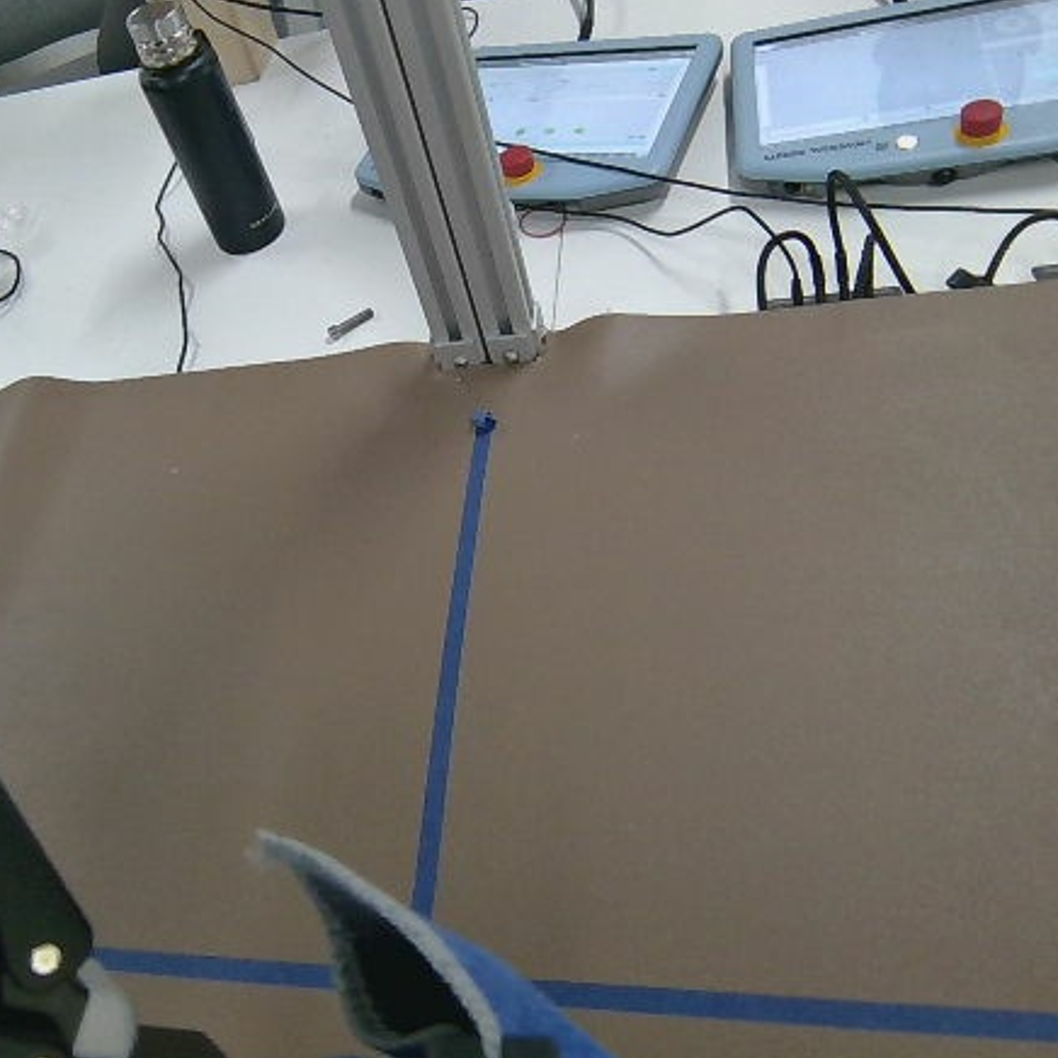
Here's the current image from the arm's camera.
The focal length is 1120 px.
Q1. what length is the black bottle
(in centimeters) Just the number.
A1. 23.1

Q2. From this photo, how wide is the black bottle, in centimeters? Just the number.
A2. 6.8

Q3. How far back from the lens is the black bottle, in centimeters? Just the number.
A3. 95.2

